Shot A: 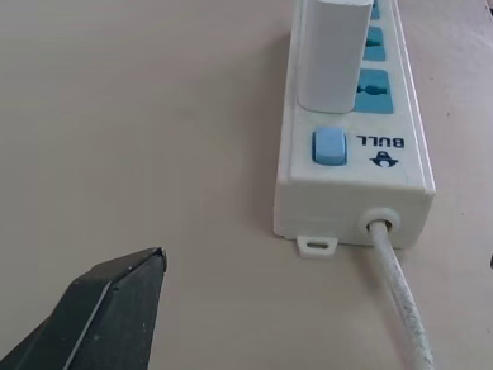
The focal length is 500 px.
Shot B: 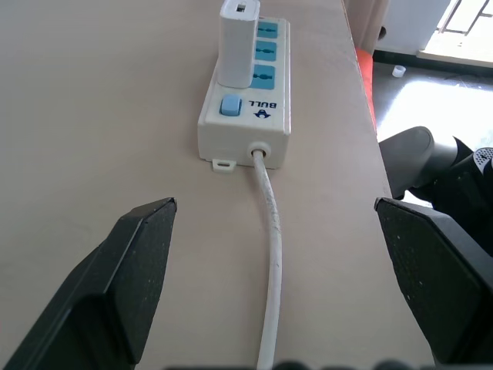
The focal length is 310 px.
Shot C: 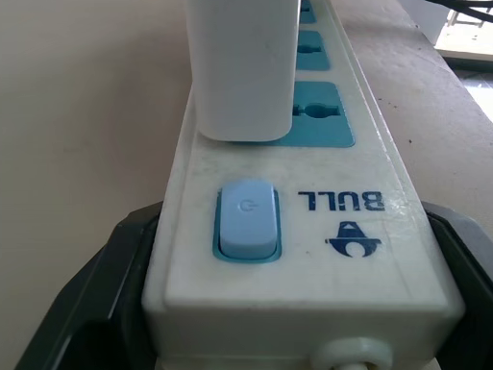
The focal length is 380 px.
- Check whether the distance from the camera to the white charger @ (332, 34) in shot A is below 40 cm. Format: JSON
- {"answer": true}
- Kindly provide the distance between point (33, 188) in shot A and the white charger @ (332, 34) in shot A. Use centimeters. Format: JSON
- {"answer_cm": 13.5}
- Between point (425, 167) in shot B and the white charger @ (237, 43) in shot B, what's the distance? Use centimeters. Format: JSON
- {"answer_cm": 31.5}
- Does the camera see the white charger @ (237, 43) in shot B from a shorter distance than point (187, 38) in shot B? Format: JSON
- {"answer": true}
